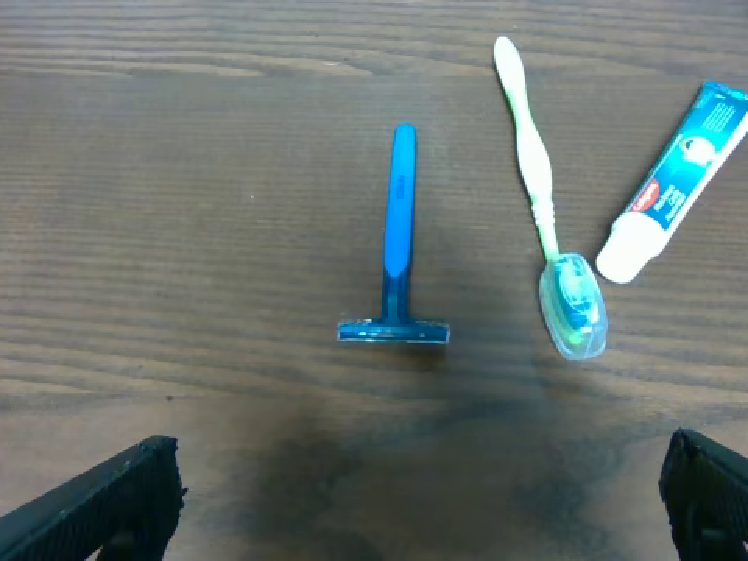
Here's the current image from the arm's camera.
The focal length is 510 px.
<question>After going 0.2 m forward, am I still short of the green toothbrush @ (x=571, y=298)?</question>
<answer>nope</answer>
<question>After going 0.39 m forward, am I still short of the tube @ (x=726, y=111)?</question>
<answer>nope</answer>
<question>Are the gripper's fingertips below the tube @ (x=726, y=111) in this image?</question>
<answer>yep</answer>
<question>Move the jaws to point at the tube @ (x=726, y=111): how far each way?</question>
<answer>0.152 m to the right / 0.040 m up</answer>
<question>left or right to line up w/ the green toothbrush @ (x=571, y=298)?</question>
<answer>right</answer>
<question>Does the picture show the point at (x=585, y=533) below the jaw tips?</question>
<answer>yep</answer>
